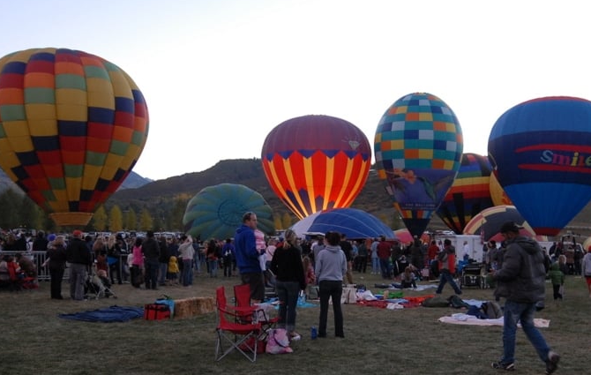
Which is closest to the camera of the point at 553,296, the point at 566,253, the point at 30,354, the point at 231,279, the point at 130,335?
the point at 30,354

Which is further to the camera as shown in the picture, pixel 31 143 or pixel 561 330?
pixel 31 143

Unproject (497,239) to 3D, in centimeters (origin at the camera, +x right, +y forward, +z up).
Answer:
(903, 3070, -233)

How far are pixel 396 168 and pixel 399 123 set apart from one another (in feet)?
7.87

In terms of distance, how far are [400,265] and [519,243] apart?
53.4 feet

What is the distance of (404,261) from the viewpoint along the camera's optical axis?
75.9 feet

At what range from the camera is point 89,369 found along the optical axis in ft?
24.1

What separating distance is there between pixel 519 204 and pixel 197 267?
14412 millimetres

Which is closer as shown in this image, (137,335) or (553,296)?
(137,335)

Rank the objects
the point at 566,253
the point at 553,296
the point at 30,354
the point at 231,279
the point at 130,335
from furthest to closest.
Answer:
the point at 566,253 → the point at 231,279 → the point at 553,296 → the point at 130,335 → the point at 30,354

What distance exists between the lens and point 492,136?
101 ft

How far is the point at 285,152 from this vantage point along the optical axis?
114 ft

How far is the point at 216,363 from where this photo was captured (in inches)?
300

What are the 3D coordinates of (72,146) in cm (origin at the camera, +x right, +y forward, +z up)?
(-808, 2475, 150)

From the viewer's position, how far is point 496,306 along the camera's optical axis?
1127cm

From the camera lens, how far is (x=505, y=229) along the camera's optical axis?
7077 millimetres

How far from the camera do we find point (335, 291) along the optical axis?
916 cm

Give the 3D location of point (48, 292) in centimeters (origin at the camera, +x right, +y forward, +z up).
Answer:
(-567, 1572, -242)

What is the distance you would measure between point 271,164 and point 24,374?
29.1 metres

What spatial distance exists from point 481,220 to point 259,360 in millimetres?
27265

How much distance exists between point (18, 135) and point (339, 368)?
20497 mm

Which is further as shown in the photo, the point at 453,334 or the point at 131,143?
the point at 131,143

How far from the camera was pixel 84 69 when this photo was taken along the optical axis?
25.5 m
